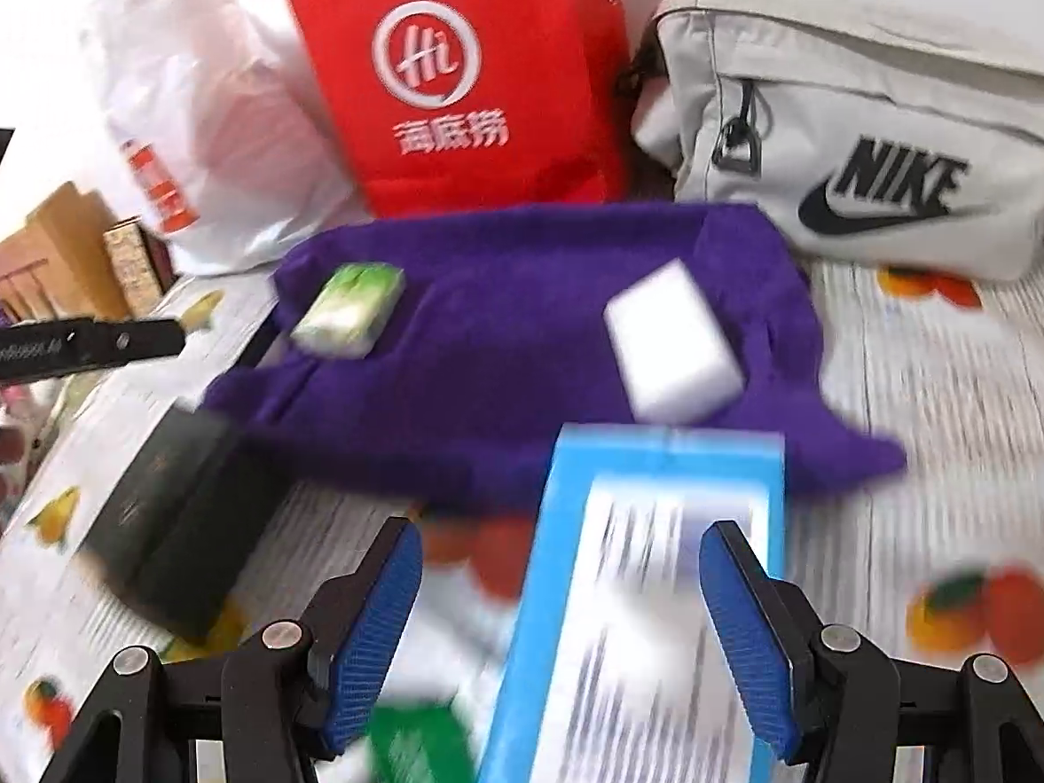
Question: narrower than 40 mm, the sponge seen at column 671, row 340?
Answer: nope

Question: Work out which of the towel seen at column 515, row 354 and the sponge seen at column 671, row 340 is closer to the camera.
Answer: Should be the sponge.

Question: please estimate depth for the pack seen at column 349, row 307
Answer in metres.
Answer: The depth is 0.345 m.

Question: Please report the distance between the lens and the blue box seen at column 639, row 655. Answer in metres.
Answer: It's about 0.152 m away.

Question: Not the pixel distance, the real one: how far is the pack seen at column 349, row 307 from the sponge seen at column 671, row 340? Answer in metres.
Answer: The distance is about 0.216 m.

